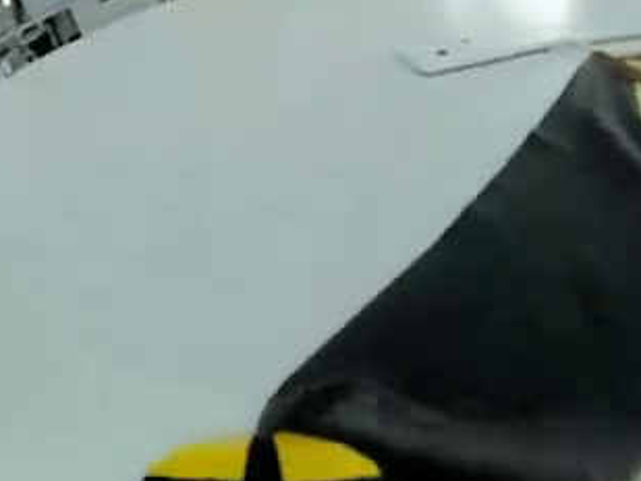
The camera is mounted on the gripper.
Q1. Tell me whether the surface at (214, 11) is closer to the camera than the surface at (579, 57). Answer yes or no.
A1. No

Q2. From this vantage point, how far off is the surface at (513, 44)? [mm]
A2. Approx. 321 mm

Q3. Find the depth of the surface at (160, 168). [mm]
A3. Approx. 272 mm

